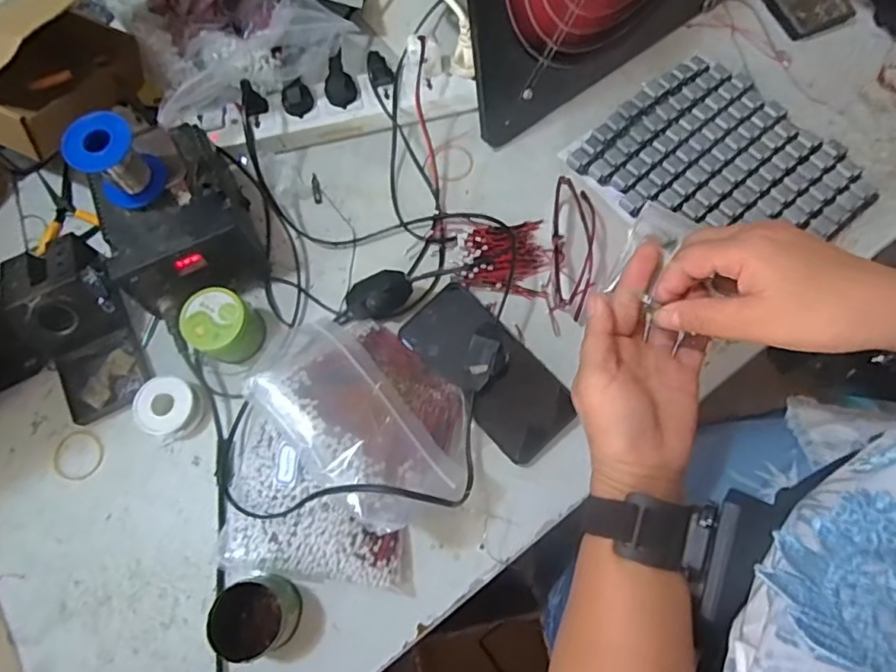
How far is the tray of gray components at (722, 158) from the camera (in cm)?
57.8
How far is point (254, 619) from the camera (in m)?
0.42
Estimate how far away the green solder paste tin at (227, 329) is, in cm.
52.7
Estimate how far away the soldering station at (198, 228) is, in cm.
53.6
